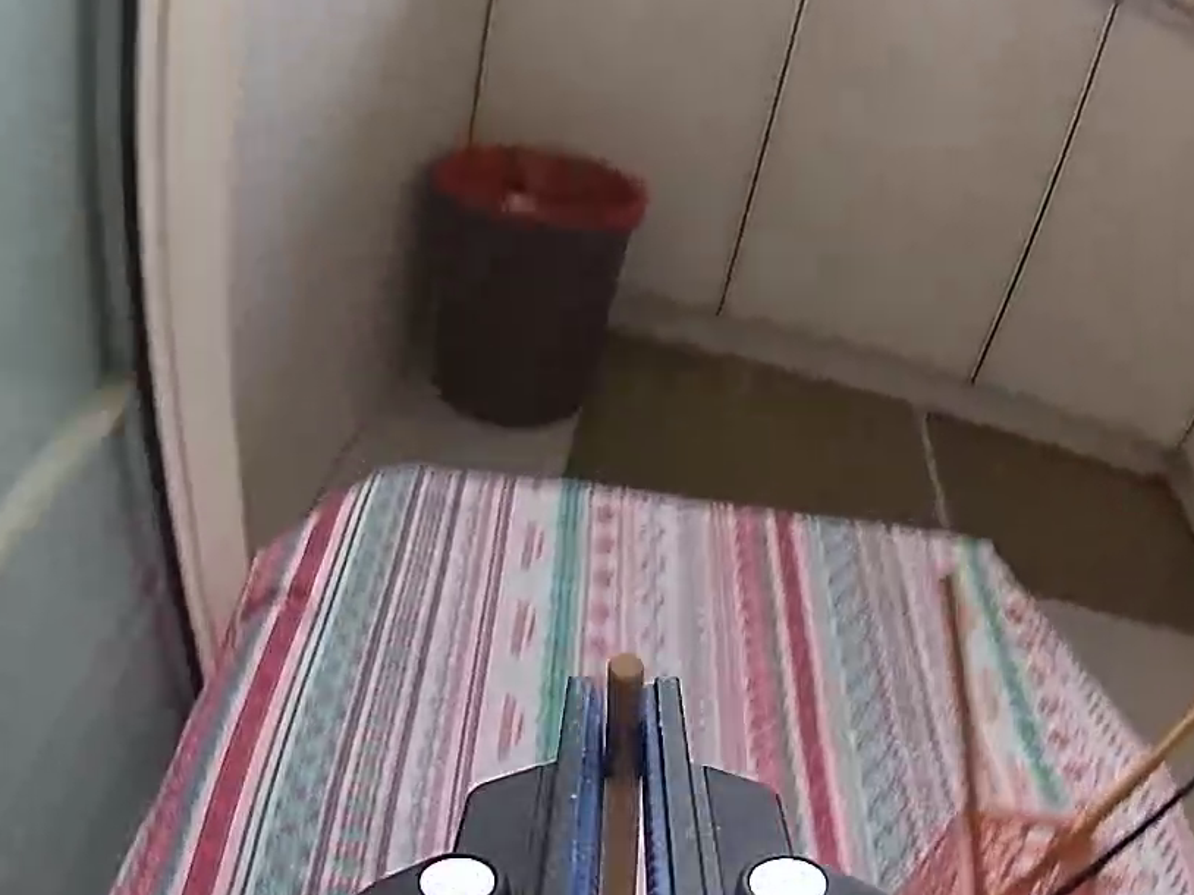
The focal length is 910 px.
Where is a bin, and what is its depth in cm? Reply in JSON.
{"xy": [528, 305], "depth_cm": 105.6}
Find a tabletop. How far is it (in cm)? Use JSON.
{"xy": [484, 643], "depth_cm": 52.8}
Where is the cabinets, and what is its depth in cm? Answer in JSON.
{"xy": [924, 115], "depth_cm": 109.0}
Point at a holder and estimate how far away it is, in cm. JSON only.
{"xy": [983, 870], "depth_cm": 35.7}
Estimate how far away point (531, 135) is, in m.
1.201
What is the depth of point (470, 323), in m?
1.085
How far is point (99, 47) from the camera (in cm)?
26.8
